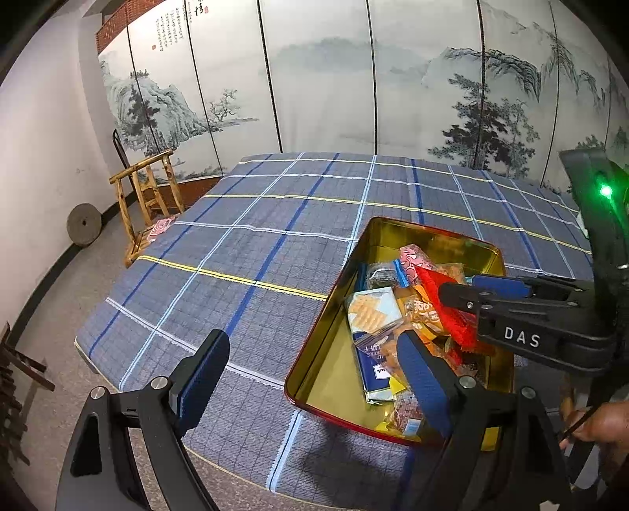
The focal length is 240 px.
[request] Is the spot at (x=385, y=267) more distant from the camera than 20 centimetres?
A: No
B: Yes
[reply] B
[request] From the camera's point of view, is the spot at (x=120, y=151) or the spot at (x=397, y=427) farther away?
A: the spot at (x=120, y=151)
B: the spot at (x=397, y=427)
[reply] A
[request] At what distance from the camera does the spot at (x=331, y=451) appear?
A: 15.6 centimetres
B: 1.5 centimetres
C: 3.3 centimetres
D: 7.2 centimetres
[reply] A
[request] Looking at this photo, what's the depth of the spot at (x=412, y=321)?
A: 21.4 centimetres
B: 11.3 centimetres
[reply] A
